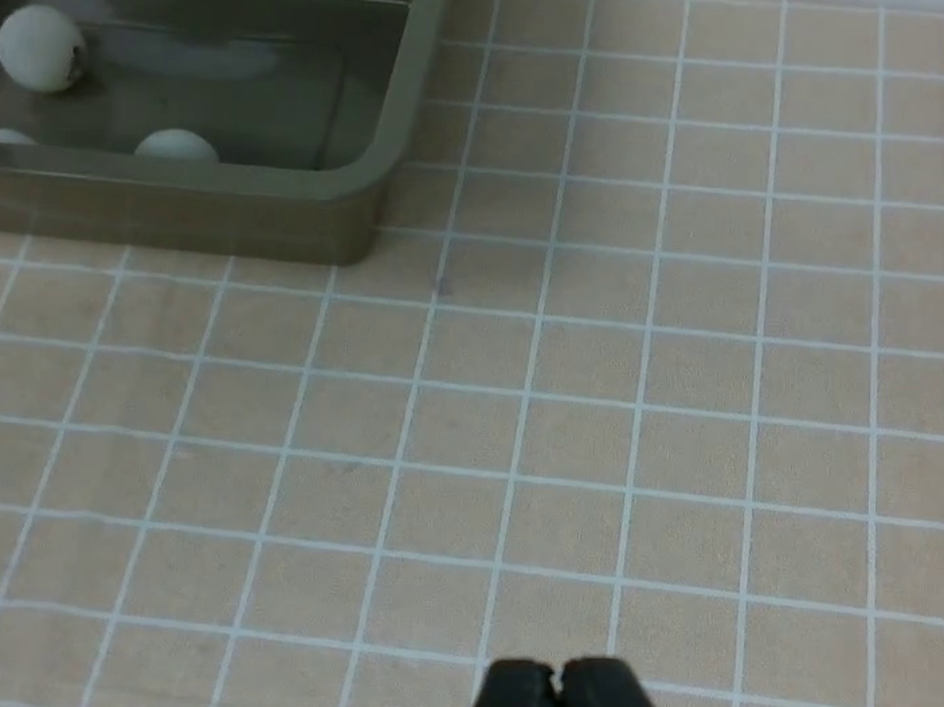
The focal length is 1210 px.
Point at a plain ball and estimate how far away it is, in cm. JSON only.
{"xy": [39, 40], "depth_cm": 58.1}
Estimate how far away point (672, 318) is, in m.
0.530
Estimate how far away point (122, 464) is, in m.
0.506
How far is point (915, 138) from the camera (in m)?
0.571
